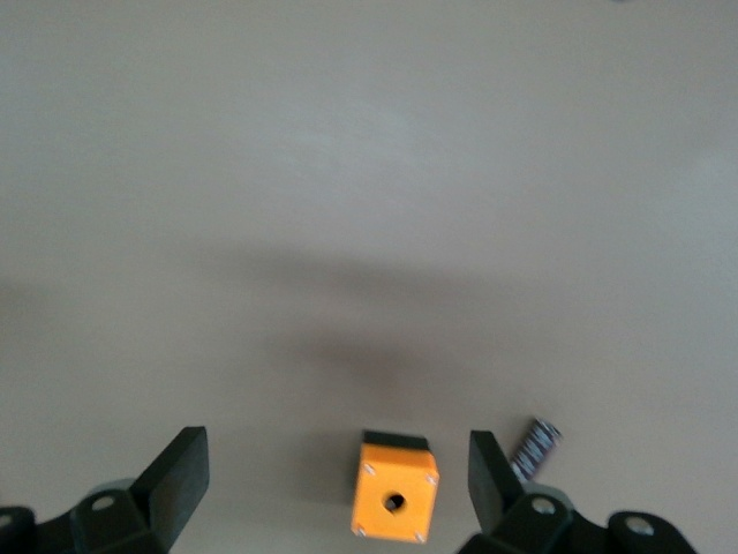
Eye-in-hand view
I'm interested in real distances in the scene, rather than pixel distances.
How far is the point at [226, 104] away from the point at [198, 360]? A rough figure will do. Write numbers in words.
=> Two hundred sixty-one millimetres.
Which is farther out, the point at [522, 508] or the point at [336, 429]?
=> The point at [336, 429].
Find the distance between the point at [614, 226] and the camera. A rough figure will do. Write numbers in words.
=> Four hundred fifty-five millimetres.
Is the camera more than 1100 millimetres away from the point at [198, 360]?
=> No.
